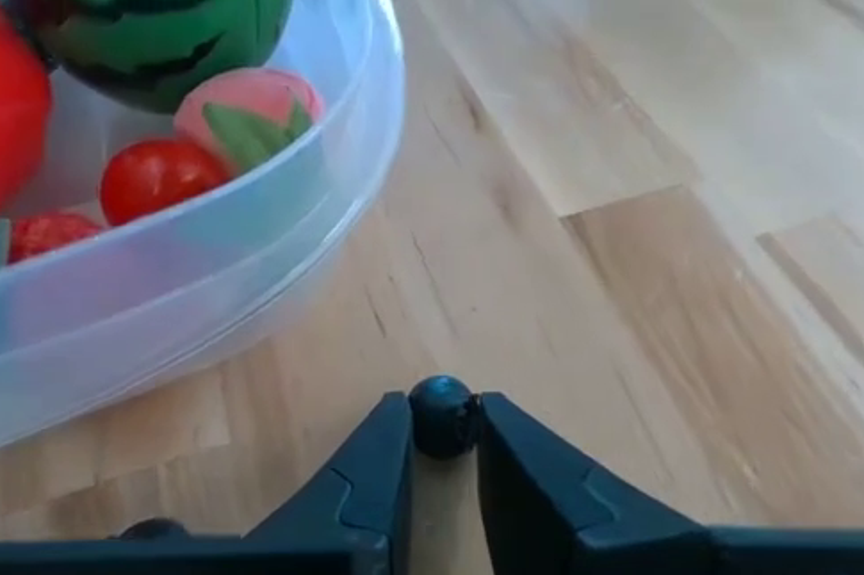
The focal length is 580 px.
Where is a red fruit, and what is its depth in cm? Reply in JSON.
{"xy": [48, 230], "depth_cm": 9.5}
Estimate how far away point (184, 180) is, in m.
0.11
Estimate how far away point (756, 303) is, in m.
0.14
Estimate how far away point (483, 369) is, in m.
0.12
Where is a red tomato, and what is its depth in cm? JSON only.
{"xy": [163, 170], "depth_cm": 11.1}
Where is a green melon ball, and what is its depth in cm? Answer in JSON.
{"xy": [143, 48], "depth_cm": 11.5}
